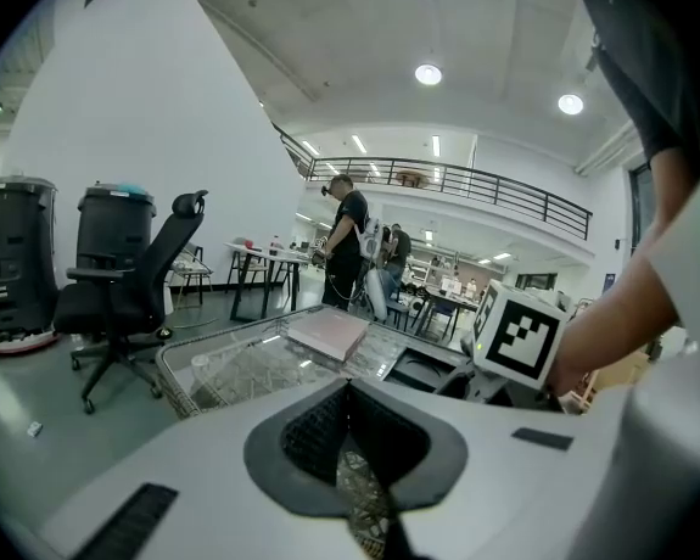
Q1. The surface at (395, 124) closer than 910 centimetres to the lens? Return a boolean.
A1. True

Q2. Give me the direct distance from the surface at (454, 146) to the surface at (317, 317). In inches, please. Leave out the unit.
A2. 278.8

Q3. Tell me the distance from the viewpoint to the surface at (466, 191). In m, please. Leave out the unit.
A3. 3.778

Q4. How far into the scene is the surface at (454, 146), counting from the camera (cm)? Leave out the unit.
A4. 482.3

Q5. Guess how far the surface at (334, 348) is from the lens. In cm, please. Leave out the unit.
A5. 37.9

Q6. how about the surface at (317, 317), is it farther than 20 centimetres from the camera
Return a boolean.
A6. True

